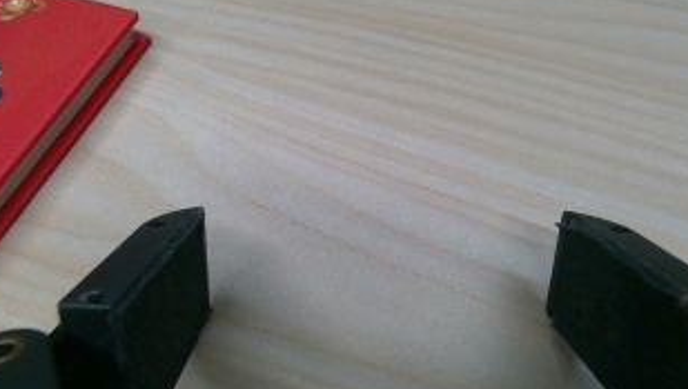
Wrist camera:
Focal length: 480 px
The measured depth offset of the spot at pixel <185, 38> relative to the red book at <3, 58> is 0.02 meters.
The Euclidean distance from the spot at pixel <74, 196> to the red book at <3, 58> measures 0.04 meters.
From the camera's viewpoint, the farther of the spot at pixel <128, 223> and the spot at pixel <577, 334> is the spot at pixel <128, 223>.
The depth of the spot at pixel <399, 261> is 0.11 meters.
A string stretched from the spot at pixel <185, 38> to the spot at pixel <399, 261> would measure 0.09 meters.
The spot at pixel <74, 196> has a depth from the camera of 0.11 meters.
